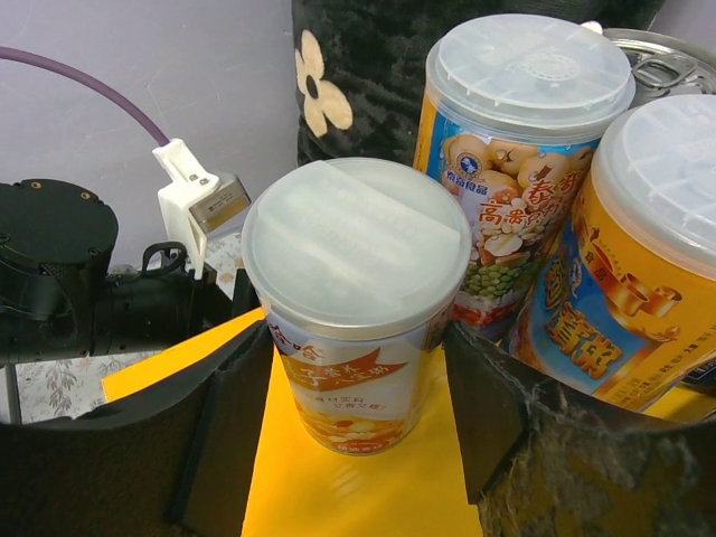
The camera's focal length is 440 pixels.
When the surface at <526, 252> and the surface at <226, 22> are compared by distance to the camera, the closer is the surface at <526, 252>.
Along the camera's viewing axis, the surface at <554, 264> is 159 mm out.
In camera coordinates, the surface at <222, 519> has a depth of 95 mm.
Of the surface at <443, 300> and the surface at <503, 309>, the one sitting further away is the surface at <503, 309>.
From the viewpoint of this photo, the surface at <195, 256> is 296 mm away.
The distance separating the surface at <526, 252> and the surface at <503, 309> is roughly 39 mm.
